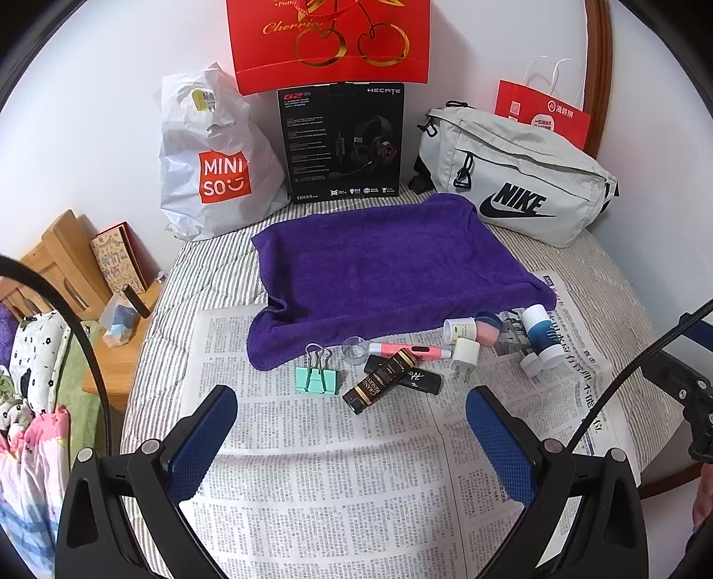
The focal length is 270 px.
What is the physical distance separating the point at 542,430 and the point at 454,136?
0.450 m

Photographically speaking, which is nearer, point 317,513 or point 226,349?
point 317,513

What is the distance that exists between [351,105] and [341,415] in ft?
1.481

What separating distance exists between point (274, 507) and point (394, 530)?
106 millimetres

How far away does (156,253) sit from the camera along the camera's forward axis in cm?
62.3

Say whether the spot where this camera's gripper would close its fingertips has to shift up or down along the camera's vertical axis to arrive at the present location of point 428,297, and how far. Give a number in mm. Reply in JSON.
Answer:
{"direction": "up", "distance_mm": 49}

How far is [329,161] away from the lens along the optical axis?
0.441 metres

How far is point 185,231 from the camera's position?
0.427m

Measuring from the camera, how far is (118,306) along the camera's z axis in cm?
52.4

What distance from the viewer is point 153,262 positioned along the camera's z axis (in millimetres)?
643

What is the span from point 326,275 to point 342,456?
0.763 feet

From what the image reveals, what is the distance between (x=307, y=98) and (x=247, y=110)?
0.100 meters

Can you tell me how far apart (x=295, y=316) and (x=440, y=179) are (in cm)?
35.2

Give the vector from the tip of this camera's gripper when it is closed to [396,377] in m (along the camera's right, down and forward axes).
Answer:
(0.042, 0.031, 0.126)

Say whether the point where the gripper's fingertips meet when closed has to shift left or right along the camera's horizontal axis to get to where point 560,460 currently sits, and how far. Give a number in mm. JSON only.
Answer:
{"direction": "right", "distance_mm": 62}

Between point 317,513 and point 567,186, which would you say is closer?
point 317,513

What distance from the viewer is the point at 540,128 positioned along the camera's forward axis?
33.2 centimetres

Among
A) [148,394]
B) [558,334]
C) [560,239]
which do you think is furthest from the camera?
[560,239]

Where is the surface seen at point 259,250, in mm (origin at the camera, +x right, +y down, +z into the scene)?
(-136, -86, 379)

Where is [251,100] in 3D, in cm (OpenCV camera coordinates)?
(-18.0, -37.2, 35.8)

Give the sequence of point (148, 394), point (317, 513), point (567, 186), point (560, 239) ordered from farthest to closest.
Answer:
point (560, 239), point (567, 186), point (148, 394), point (317, 513)

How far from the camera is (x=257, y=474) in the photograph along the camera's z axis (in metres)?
0.208

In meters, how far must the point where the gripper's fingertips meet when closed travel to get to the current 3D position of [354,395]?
0.132

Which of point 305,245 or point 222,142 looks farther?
point 305,245

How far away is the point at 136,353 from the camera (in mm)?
501

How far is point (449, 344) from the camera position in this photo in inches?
11.76

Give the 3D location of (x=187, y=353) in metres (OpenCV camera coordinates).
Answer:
(-0.212, 0.057, 0.303)
